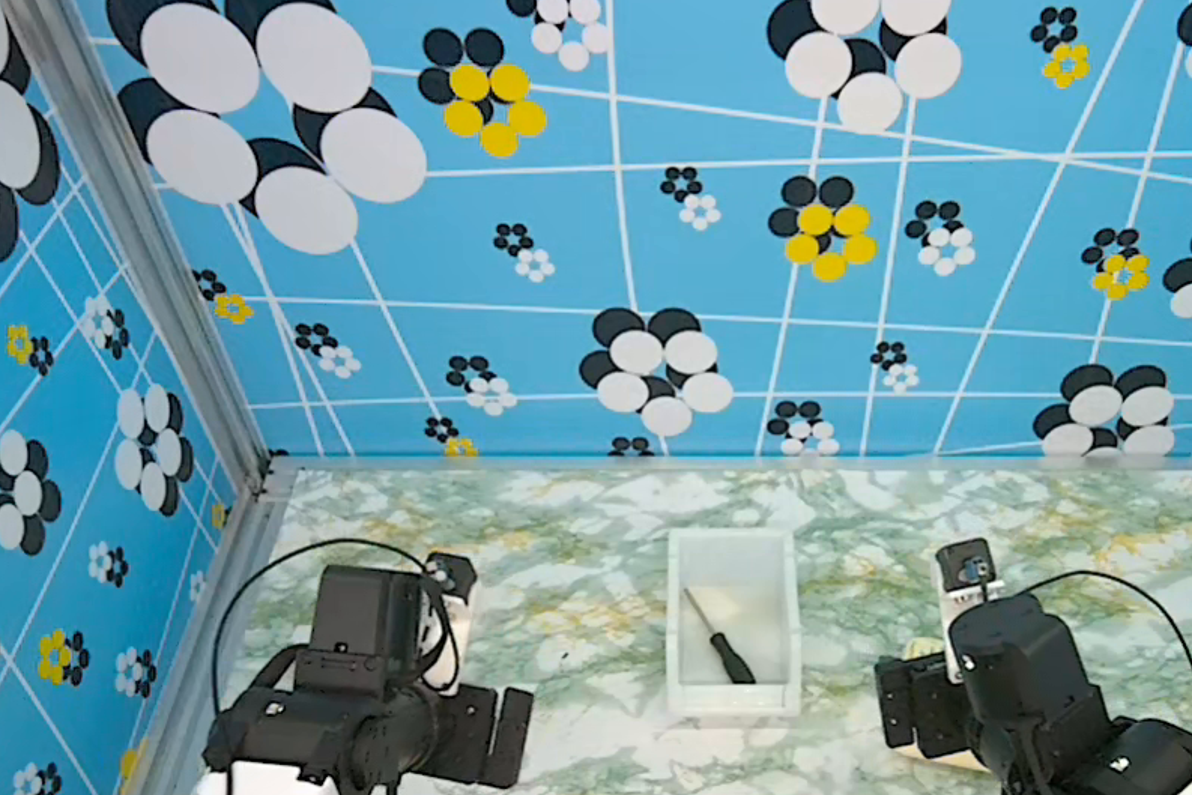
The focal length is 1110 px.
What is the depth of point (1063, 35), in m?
0.909
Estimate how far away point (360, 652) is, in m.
0.619
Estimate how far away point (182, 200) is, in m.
1.020
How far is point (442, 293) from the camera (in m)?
1.106
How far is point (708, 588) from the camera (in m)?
1.111
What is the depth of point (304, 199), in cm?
101.4
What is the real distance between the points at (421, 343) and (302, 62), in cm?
30.0
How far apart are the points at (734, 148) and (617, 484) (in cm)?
38.3
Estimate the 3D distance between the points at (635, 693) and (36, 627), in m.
0.502
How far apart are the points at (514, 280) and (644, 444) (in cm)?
24.7
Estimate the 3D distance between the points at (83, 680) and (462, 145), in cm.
57.2
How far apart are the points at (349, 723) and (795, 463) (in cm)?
76.7
